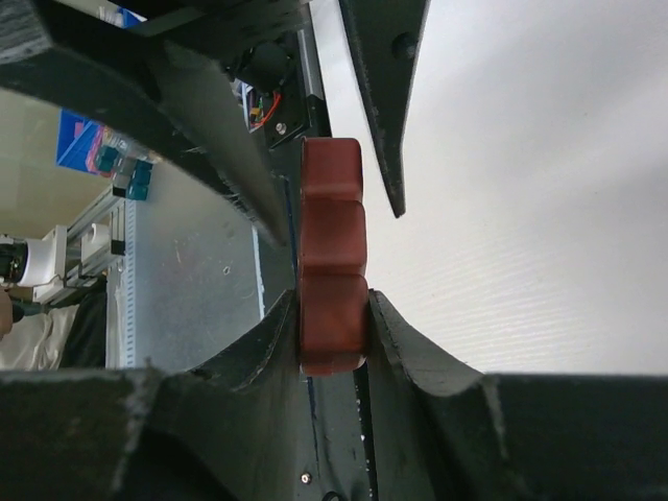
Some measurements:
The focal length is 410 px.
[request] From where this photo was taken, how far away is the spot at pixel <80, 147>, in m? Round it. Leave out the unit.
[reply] 0.82
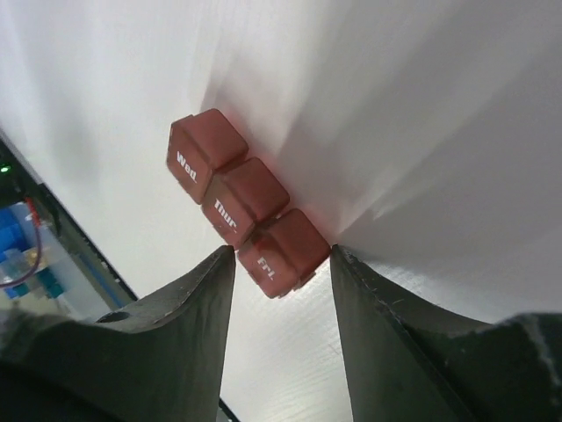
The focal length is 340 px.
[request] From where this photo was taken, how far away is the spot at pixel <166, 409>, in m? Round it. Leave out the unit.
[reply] 0.07
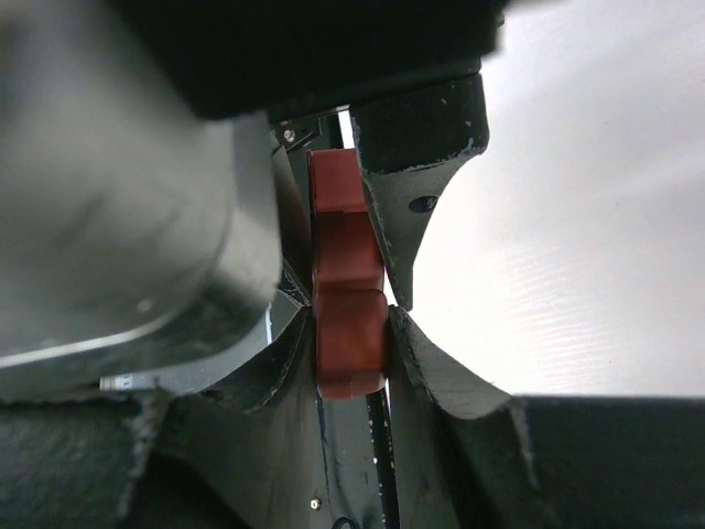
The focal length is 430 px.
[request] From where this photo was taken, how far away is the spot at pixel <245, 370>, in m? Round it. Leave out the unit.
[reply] 0.09
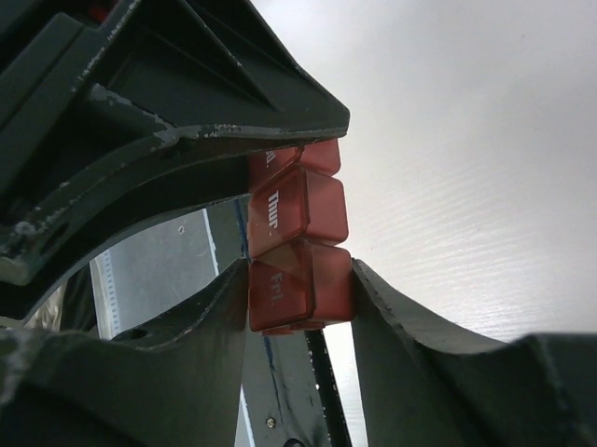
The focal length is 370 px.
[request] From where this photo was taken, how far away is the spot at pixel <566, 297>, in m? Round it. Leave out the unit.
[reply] 0.22
